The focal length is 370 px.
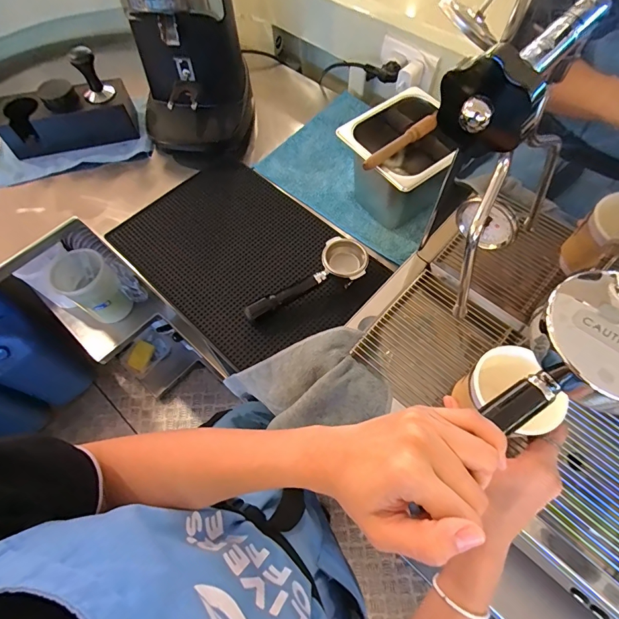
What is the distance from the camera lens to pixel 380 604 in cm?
54.0

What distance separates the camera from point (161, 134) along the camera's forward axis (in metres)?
0.740

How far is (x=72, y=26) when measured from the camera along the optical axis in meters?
0.864

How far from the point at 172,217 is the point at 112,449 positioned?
51.5 cm

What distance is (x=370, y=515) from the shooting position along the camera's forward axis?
0.742 feet

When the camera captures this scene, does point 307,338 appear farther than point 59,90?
No

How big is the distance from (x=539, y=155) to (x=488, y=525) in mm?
570

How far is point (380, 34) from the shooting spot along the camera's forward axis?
705mm

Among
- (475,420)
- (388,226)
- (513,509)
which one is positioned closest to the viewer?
(475,420)

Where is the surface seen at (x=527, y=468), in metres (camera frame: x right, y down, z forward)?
(0.189, 0.138, 0.325)

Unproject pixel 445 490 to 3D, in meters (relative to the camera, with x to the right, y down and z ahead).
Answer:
(0.077, 0.102, 0.213)

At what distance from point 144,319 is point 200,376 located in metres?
0.416

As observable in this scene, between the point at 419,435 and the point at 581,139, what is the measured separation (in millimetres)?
601

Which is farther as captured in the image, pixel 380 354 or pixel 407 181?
pixel 407 181

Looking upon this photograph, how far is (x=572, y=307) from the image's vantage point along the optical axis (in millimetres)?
245

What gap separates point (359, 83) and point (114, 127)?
0.519 meters

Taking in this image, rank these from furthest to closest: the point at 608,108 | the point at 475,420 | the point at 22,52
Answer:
1. the point at 22,52
2. the point at 608,108
3. the point at 475,420

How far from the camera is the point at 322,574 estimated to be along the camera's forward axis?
404 mm

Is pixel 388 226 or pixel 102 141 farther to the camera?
pixel 102 141

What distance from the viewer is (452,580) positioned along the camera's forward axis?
0.325m

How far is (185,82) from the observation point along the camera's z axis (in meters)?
0.712

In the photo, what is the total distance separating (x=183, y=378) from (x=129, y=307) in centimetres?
44.5

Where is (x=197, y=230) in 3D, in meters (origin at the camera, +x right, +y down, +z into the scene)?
(-0.235, -0.167, 0.790)
